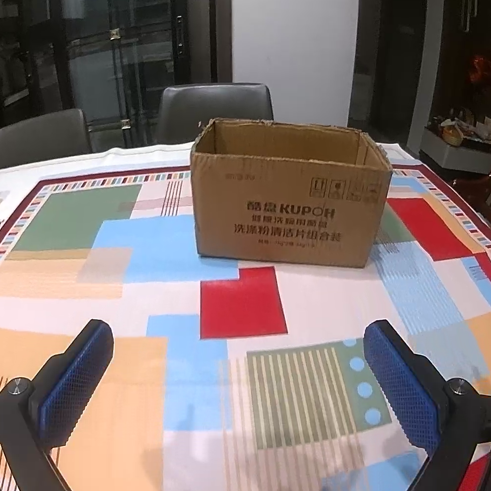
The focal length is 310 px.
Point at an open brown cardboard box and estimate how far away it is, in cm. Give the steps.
Location: (287, 196)
Opposite edges: (191, 185), (386, 199)
Span in pixels = √((386 - 191)² + (199 - 185)²) = 196 px
Physical span ≈ 22.9 cm
Depth = focal length × physical span / span in pixels = 310 × 22.9 / 196 = 36.2 cm
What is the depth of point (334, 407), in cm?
25.2
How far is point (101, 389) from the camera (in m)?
0.263
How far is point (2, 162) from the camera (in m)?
0.754
